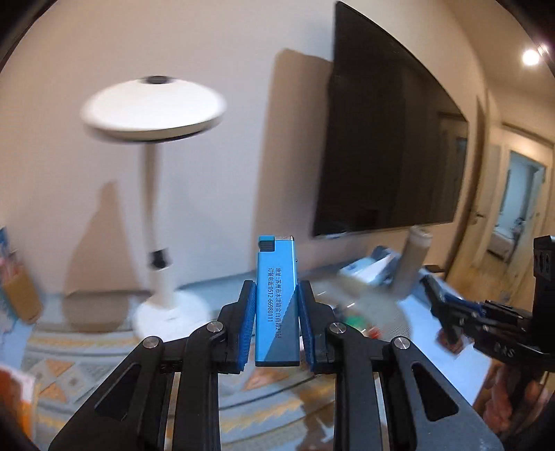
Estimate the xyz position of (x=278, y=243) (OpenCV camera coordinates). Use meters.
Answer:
(0.002, 0.007, 0.132)

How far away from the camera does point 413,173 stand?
0.510 metres

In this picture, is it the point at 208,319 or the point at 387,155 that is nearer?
the point at 208,319

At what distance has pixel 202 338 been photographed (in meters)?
0.071

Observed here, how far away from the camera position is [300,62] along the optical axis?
1.175ft

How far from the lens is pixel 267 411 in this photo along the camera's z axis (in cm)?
23.0

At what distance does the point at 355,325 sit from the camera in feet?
1.240

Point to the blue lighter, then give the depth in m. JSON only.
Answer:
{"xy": [276, 302], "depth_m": 0.109}

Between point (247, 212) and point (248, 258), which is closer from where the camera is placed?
point (247, 212)

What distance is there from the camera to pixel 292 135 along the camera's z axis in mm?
429

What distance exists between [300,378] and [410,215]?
56.2 cm

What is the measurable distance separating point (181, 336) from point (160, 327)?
0.048 m

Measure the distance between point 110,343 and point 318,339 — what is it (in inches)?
16.42

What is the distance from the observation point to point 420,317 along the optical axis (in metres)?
0.433

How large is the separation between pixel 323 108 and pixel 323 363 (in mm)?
504

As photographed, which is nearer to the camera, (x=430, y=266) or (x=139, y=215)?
(x=139, y=215)

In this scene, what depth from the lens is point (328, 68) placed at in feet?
1.269

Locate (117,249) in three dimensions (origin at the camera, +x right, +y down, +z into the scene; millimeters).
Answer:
(-332, 38, 357)
